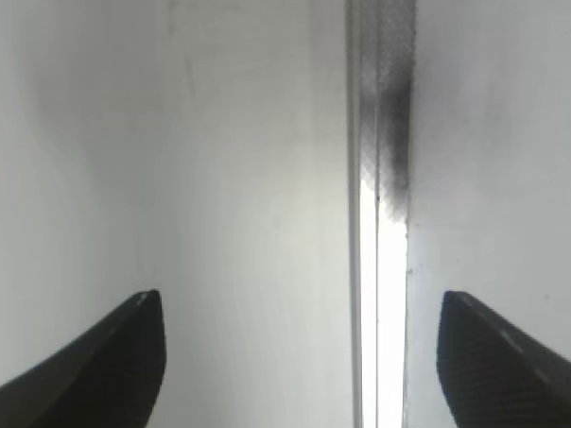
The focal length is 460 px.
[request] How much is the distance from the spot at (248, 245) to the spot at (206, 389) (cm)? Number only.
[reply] 7.3
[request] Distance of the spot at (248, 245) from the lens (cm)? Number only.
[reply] 17.5
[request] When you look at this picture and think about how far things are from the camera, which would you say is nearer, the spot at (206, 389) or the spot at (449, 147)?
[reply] spot at (449, 147)
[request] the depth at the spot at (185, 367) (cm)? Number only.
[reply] 19.9
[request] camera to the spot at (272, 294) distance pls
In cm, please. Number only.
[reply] 18.3
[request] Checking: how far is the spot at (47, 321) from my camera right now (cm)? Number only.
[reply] 19.2
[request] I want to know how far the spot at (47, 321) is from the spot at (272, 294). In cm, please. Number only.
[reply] 9.3
